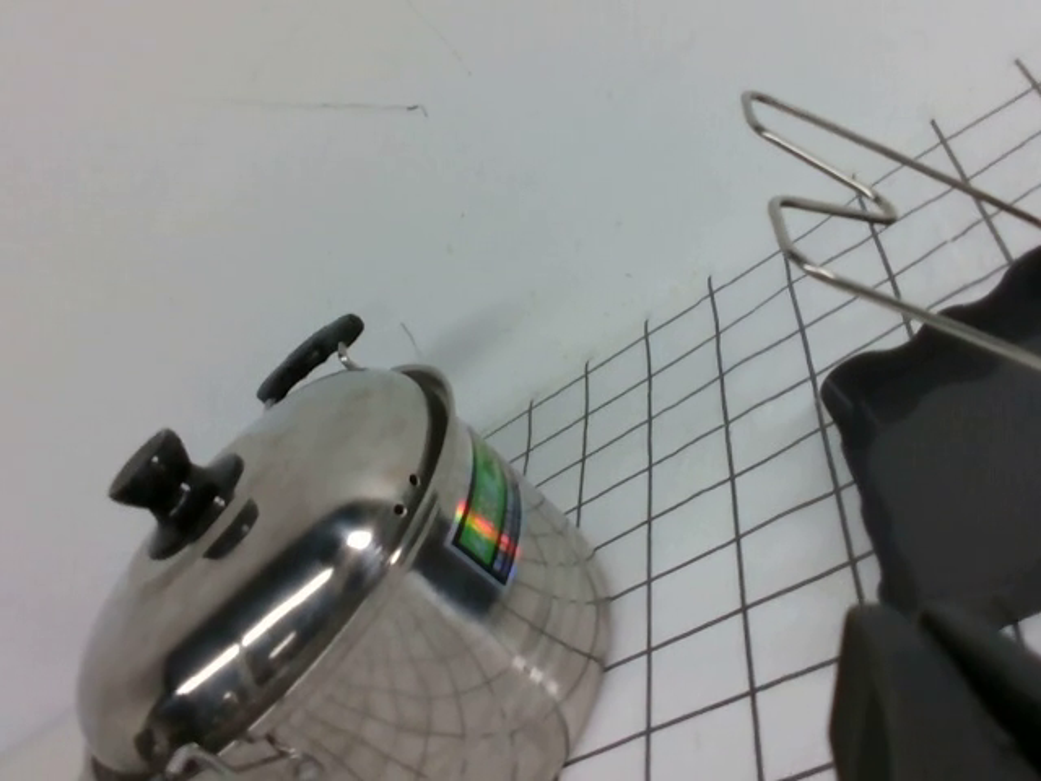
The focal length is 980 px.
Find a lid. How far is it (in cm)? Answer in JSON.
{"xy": [295, 539], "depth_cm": 36.7}
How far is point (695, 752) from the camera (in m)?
0.380
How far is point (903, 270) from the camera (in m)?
0.484
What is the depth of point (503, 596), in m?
0.400
